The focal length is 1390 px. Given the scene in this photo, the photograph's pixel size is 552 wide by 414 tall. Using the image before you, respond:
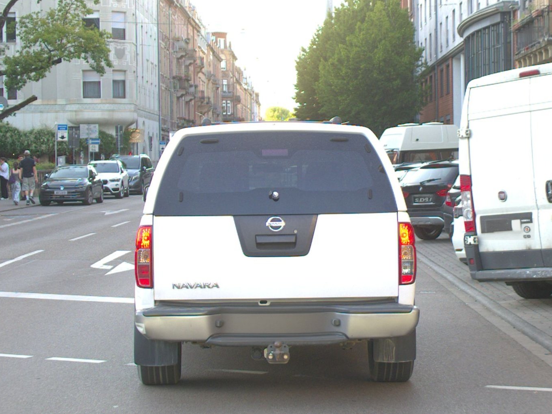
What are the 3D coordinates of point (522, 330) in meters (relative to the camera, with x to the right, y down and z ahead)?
(2.25, 1.12, 12.62)

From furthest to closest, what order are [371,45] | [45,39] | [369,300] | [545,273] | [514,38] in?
1. [371,45]
2. [45,39]
3. [514,38]
4. [545,273]
5. [369,300]

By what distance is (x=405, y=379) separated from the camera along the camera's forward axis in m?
9.00

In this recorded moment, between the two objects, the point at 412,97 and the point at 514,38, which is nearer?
the point at 514,38

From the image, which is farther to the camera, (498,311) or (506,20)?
(506,20)

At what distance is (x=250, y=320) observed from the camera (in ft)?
26.6

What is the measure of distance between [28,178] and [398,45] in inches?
1373

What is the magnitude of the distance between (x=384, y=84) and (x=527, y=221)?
66353 millimetres

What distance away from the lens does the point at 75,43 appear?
71417mm

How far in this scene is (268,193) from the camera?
31.7 ft

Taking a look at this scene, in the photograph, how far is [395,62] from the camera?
78738 millimetres

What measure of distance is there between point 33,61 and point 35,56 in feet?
0.88

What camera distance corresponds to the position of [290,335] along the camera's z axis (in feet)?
26.6

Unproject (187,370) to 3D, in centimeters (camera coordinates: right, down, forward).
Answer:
(-60, 111, 949)

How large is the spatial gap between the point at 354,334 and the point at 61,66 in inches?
2544

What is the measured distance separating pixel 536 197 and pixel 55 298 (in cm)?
559

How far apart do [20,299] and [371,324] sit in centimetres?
828

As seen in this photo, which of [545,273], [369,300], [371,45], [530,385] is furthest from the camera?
[371,45]

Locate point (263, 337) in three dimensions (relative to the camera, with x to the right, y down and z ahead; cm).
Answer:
(-8, 77, 817)

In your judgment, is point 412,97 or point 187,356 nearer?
point 187,356

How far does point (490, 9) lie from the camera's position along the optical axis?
222 feet

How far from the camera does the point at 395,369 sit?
8.77 meters

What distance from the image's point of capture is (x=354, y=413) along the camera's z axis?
8249mm
